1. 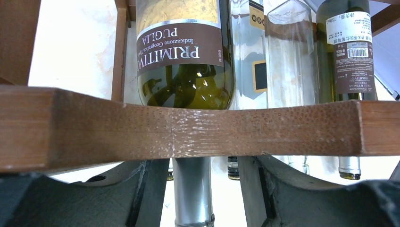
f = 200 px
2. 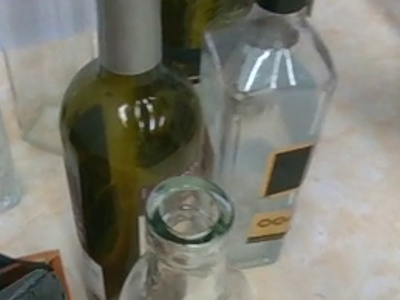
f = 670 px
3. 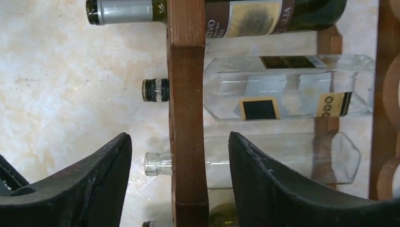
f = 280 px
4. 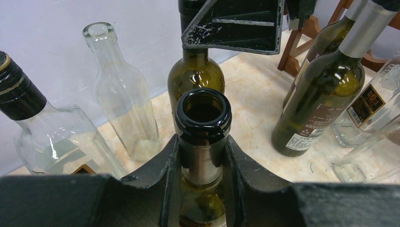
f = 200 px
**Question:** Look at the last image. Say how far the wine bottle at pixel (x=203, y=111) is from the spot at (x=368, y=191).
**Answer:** 8.8 cm.

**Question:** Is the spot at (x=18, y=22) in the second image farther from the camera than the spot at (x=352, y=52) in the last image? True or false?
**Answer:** True.

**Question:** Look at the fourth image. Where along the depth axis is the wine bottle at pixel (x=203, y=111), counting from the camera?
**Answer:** 11.5 cm.

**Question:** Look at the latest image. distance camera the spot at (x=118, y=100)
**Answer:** 25.0 cm.

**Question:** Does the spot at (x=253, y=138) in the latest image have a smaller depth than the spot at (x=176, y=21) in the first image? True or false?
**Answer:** False.

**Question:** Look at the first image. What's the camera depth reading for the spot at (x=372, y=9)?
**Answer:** 33.0 cm.

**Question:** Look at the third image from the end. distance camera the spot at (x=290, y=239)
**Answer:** 52.3 cm.

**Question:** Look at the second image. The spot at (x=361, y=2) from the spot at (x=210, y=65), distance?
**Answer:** 40.6 cm.

